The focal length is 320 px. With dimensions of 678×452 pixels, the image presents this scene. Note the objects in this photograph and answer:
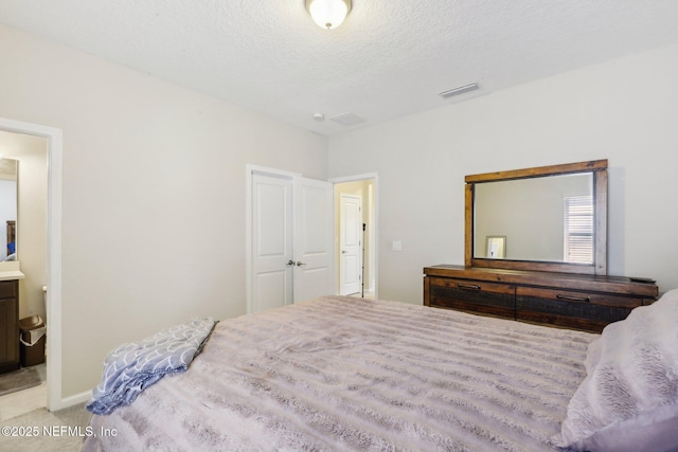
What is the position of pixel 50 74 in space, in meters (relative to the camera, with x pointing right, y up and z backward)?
(-2.13, 1.12, -2.33)

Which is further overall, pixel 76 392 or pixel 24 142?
pixel 24 142

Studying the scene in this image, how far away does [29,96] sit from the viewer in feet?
7.38

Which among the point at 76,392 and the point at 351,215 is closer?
the point at 76,392

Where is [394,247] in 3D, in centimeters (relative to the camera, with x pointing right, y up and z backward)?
(70, -27, -398)

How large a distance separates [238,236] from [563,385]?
313cm

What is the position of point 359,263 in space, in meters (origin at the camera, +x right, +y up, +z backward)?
(0.43, -0.77, -6.60)

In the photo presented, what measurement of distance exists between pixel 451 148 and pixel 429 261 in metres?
1.31

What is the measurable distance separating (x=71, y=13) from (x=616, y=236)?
4.33 meters

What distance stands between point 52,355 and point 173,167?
1.73 m

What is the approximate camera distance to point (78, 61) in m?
2.46

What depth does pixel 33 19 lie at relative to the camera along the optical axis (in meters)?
2.11

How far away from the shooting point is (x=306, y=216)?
4.23m

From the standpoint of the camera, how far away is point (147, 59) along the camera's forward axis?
2594 mm

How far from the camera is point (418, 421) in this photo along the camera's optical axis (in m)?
0.89

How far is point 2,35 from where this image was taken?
214cm

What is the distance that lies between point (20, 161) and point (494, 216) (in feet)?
16.6

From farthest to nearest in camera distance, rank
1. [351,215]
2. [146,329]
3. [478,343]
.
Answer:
[351,215] → [146,329] → [478,343]

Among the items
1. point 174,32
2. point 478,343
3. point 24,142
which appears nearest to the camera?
point 478,343

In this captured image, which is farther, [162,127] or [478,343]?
[162,127]

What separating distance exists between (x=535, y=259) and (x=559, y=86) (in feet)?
5.24

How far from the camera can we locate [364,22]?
84.5 inches

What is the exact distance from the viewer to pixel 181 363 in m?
1.29
